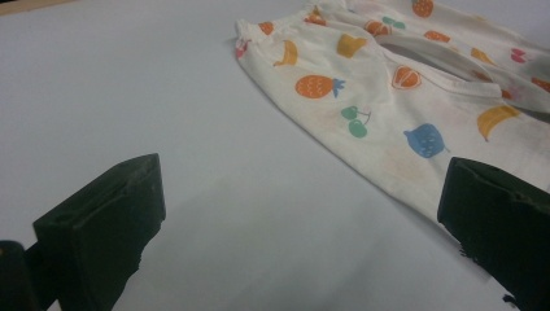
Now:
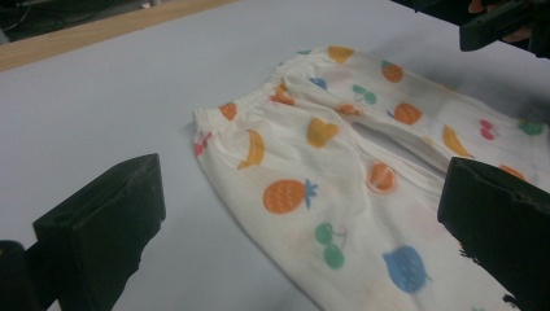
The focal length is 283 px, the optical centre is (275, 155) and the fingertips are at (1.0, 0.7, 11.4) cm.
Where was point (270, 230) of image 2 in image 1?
[300, 107]
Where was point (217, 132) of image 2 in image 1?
[255, 42]
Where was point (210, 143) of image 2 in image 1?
[250, 46]
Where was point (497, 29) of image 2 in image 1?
out of view
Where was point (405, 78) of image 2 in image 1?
[435, 10]
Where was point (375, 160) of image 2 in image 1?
[401, 65]
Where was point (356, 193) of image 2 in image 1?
[381, 87]
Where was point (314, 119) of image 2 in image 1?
[344, 35]
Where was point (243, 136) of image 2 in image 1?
[279, 45]
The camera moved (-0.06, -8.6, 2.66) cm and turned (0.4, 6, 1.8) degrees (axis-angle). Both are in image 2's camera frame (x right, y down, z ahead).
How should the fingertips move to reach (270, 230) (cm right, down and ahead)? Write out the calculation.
Match in image 1: (300, 107)
Lens distortion: small
Without the rotation = (300, 107) rotated by (-0.4, -6, -1.8) degrees = (269, 109)
Shift in y = 109 - 230 = -121 px
Pixels from centre = 109 - 155 = -46 px
Depth = (focal length · move down - pixels from centre · move ahead) / shift = (283 · (-8.6) - (-46) · 2.66) / (-121) = (-2433.8 - (-122.36)) / (-121) = -2311.44 / (-121) = 19.1 cm
Right of the camera = (x - centre x) · depth / focal length = (270 - 275) · 19.1 / 283 = -0.3 cm
Down from the camera = (y - centre y) · depth / focal length = (230 - 155) · 19.1 / 283 = 5.1 cm
From the fingertips = (right, down, depth) - fingertips = (-0.3, 5.1, 19.1) - (1.0, 0.7, 11.4) = (-1.3, 4.4, 7.7) cm
Would closing now pinch that exact spot? no
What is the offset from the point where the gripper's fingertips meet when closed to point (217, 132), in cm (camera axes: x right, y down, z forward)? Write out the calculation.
Match in image 1: (255, 42)
Lens distortion: small
Without the rotation = (255, 42) rotated by (-0.4, -6, -1.8) degrees = (221, 44)
Shift in y = 44 - 132 = -88 px
Pixels from centre = 44 - 155 = -111 px
Depth = (focal length · move down - pixels from centre · move ahead) / shift = (283 · (-8.6) - (-111) · 2.66) / (-88) = (-2433.8 - (-295.26)) / (-88) = -2138.54 / (-88) = 24.3 cm
Right of the camera = (x - centre x) · depth / focal length = (217 - 275) · 24.3 / 283 = -5.0 cm
Down from the camera = (y - centre y) · depth / focal length = (132 - 155) · 24.3 / 283 = -2.0 cm
From the fingertips = (right, down, depth) - fingertips = (-5.0, -2.0, 24.3) - (1.0, 0.7, 11.4) = (-6.0, -2.7, 12.9) cm
Would closing now pinch that exact spot? no
